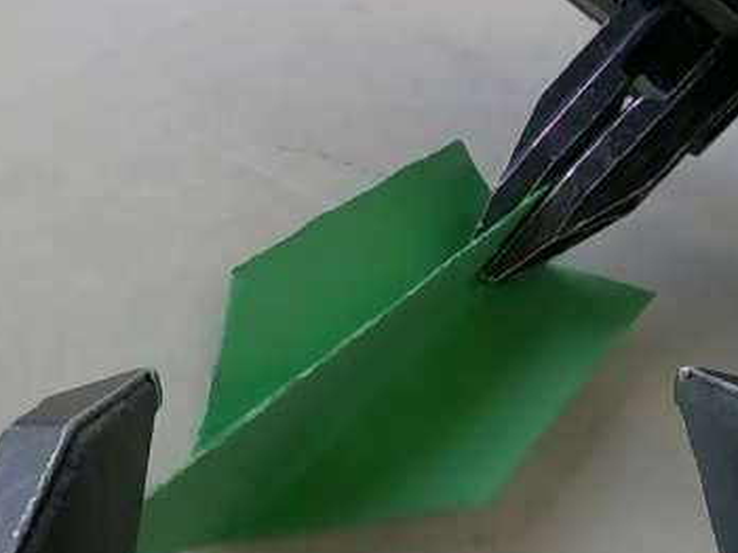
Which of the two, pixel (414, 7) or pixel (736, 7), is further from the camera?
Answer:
pixel (414, 7)
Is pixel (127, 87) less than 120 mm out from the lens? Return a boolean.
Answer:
false
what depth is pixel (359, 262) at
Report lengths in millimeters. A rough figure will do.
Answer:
203
